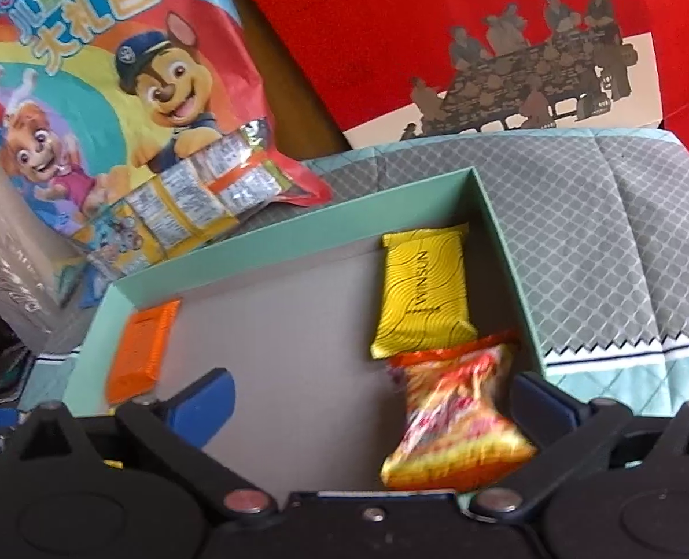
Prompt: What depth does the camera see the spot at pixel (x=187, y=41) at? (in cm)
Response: 38.2 cm

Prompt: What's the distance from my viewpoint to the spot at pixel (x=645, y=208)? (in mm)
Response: 286 mm

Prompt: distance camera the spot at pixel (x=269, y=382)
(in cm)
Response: 32.2 cm

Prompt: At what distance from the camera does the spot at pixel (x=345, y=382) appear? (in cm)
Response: 29.8 cm

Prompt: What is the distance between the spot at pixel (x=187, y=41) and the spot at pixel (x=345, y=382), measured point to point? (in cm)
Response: 37.2 cm

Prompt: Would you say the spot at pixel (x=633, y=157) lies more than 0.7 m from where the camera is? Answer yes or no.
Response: no

